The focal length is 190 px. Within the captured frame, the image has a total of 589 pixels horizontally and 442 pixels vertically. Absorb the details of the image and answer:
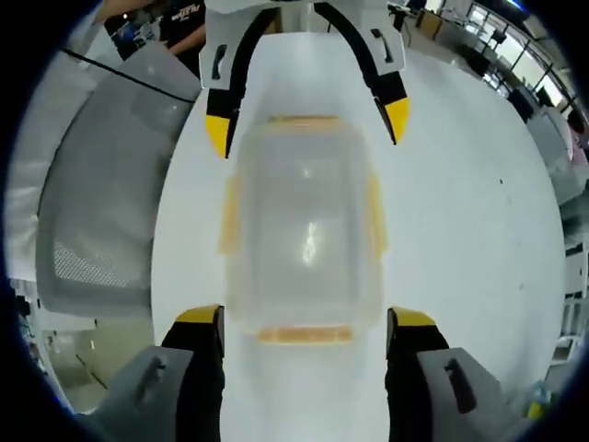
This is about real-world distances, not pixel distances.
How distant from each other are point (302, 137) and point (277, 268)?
16.7 centimetres

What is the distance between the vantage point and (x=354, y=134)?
0.241 m

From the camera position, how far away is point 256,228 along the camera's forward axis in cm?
20.9

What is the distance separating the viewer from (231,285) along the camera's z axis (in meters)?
0.193

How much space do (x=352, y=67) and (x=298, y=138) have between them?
0.786ft

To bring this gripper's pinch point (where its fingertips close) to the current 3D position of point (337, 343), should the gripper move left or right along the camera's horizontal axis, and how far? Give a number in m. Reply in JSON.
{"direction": "right", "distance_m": 0.026}

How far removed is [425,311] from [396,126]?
0.659 ft

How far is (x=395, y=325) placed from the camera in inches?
3.17

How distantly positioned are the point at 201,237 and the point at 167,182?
0.108 m

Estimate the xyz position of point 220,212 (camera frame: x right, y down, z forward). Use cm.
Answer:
(-9.6, -1.4, 21.5)

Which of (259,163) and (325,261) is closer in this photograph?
(325,261)

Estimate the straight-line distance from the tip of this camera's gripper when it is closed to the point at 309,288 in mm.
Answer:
65

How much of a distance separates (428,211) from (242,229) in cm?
22.8

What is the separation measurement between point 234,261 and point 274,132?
175 mm

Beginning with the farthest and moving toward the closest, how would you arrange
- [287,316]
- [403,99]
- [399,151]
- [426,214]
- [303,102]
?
[303,102], [399,151], [426,214], [287,316], [403,99]

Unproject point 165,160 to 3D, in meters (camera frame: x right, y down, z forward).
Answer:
(-0.241, -0.112, 0.268)

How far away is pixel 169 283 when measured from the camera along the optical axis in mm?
193

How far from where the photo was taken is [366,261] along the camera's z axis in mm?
198

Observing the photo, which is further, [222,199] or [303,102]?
[303,102]

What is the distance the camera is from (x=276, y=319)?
7.23 inches

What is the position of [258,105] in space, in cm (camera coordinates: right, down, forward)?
(-6.9, -18.7, 26.1)

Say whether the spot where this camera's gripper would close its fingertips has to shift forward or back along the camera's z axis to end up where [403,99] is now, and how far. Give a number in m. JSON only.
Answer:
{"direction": "back", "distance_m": 0.024}

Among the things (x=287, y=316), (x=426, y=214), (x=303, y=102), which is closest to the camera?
(x=287, y=316)

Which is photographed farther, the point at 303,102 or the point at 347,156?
the point at 303,102

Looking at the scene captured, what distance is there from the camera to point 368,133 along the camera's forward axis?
242 mm

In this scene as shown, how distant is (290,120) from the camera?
0.249 m

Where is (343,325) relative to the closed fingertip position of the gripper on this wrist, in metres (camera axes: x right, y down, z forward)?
(0.032, 0.050, 0.053)
